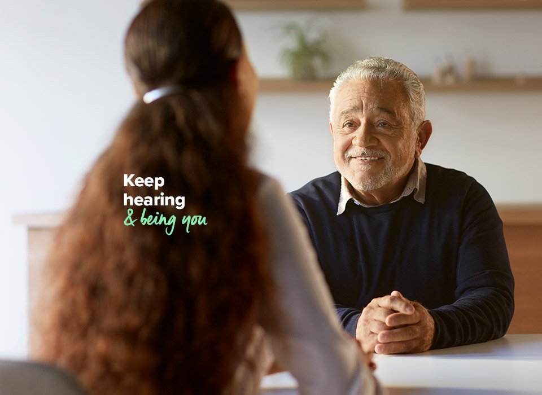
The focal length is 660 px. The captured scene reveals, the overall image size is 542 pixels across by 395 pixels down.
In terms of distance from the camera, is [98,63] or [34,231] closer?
[34,231]

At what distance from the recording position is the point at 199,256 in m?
0.79

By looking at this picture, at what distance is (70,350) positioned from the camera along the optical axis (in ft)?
2.65

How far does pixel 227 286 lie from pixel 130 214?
0.48 ft

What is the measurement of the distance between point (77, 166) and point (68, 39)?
2.58 feet

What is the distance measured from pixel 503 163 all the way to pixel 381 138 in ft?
7.47

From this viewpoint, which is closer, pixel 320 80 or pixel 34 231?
pixel 34 231

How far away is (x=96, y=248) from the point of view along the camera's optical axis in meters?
0.80

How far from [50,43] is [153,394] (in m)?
3.72

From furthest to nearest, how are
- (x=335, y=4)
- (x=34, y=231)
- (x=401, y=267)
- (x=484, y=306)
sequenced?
(x=335, y=4), (x=34, y=231), (x=401, y=267), (x=484, y=306)

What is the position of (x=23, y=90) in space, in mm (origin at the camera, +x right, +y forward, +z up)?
(-1545, 4090, 671)

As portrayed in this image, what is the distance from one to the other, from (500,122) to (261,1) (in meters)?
1.60

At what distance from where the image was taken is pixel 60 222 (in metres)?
0.87

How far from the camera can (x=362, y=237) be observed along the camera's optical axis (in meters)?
1.93

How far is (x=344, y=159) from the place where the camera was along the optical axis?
198 cm

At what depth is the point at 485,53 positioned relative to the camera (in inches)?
154

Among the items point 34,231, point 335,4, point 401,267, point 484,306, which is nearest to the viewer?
point 484,306

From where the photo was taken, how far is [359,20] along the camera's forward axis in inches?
154

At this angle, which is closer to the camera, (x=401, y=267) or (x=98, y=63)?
(x=401, y=267)

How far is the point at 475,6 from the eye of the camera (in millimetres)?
3781

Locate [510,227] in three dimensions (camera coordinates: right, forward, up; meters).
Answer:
(1.17, 3.20, -0.15)

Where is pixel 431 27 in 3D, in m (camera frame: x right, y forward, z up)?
(0.96, 3.91, 1.02)

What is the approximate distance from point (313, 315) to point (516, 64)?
351 centimetres
